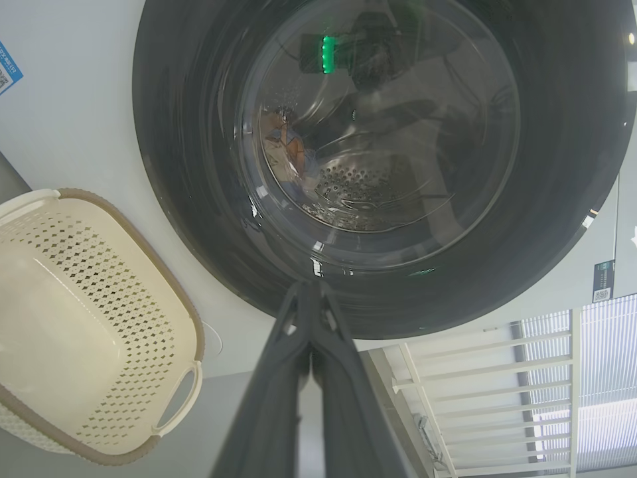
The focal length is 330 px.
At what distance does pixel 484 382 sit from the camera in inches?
67.33

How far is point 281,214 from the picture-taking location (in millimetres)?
422

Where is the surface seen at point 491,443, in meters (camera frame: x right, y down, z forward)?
(1.096, 1.292, 1.928)

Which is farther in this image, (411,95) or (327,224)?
(327,224)

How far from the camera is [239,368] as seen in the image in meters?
0.56

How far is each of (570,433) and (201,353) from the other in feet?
7.80

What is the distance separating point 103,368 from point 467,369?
1.73 metres

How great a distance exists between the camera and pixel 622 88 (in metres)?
0.26

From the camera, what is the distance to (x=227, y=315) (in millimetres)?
494

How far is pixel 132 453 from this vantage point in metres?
0.33

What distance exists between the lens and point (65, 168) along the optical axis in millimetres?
399

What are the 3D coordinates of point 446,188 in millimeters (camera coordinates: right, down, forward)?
(148, -58, 372)

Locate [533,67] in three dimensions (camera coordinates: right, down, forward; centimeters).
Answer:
(18.8, -15.0, 28.0)

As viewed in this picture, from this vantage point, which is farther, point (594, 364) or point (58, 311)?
point (594, 364)

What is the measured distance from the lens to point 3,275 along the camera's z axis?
38.8 centimetres

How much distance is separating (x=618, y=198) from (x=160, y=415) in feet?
1.92

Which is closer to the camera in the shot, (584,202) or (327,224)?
(584,202)

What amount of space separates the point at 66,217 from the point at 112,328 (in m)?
0.19

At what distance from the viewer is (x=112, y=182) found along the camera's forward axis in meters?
0.40

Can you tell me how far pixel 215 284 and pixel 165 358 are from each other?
0.444 feet

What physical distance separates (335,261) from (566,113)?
283 millimetres

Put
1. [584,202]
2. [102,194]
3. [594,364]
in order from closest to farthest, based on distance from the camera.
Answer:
[584,202] < [102,194] < [594,364]

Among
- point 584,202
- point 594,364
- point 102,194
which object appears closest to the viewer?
point 584,202
